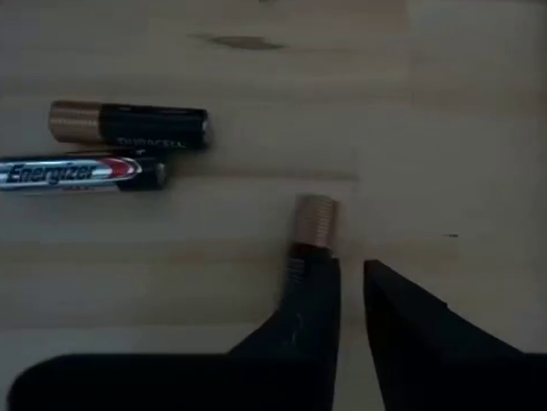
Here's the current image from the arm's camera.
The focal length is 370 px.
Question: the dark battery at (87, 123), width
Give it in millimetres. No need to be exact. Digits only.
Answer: 13

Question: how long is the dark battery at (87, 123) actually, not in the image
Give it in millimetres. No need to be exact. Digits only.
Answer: 50

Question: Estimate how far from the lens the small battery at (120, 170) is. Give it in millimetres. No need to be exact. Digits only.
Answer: 117

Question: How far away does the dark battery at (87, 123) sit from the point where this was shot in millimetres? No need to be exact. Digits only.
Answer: 119

